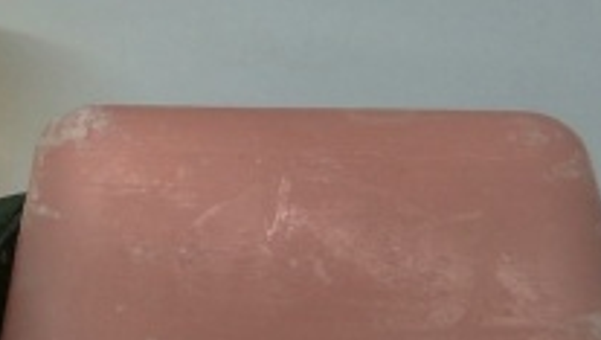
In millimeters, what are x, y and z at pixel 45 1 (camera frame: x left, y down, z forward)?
(82, -54, 200)

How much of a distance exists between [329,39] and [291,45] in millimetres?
11

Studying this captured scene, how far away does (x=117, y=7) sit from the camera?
0.197 metres

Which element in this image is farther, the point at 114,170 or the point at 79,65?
the point at 79,65

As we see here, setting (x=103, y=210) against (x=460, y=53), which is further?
(x=460, y=53)

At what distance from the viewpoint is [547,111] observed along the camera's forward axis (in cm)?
17.1

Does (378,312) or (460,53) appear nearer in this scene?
(378,312)

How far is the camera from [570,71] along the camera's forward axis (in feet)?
0.588

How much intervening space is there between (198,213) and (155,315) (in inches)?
0.53

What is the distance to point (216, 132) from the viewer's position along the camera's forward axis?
0.272 feet

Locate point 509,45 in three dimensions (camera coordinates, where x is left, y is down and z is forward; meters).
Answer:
(-0.058, -0.035, 0.185)

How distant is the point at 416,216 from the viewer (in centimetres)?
7.8

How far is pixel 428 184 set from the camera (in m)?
0.080

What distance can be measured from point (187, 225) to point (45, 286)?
0.71 inches

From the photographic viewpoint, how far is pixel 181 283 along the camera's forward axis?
0.072 meters

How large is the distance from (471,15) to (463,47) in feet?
0.044

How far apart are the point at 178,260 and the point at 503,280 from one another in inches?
1.49

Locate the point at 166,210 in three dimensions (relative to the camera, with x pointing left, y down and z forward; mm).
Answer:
(16, 5, 76)

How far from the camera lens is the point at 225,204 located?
3.03 inches

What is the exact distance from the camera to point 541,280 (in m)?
0.075
